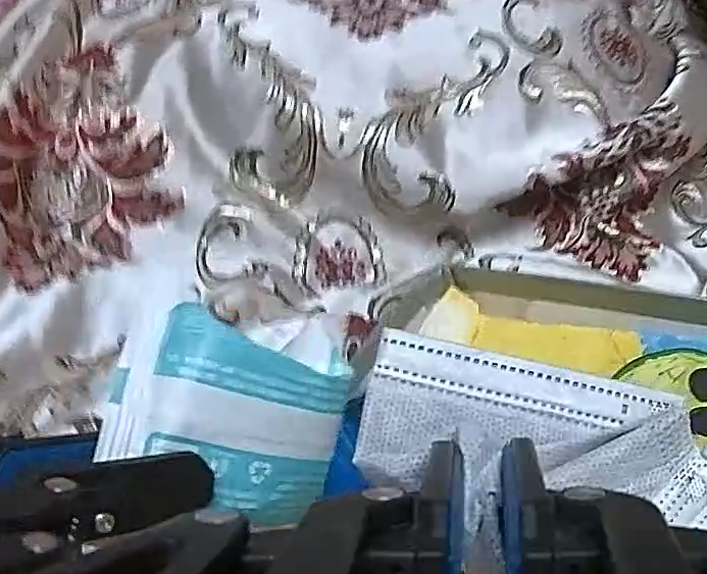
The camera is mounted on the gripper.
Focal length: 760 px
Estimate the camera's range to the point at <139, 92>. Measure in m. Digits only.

0.489

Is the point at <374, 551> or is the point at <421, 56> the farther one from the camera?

point at <421, 56>

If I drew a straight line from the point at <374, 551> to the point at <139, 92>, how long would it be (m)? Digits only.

0.456

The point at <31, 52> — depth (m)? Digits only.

0.508

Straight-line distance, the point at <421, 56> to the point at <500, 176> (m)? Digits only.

0.111

